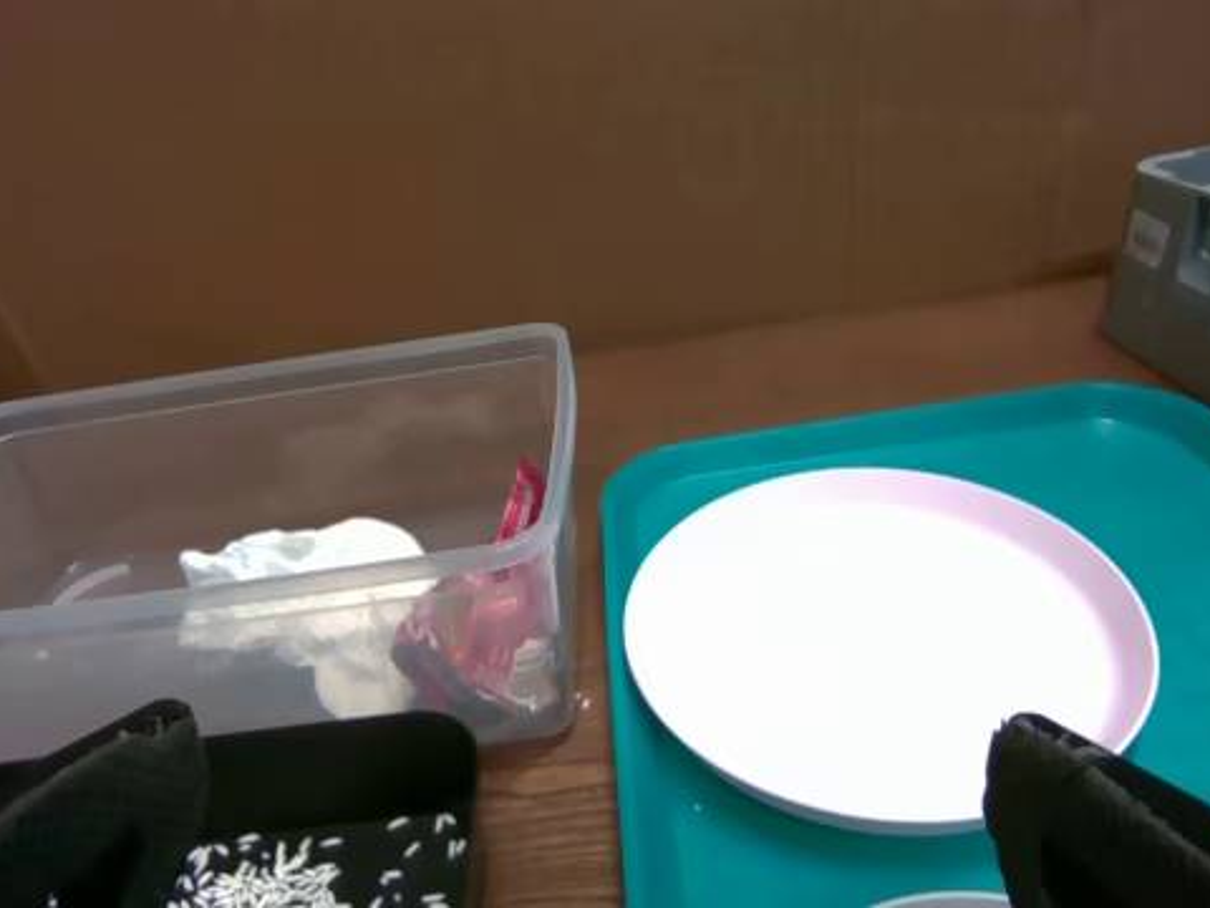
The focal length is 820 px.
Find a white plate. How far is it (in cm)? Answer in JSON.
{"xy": [875, 606], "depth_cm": 33.1}
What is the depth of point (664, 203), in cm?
56.6
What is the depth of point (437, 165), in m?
0.557
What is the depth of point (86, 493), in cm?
43.5
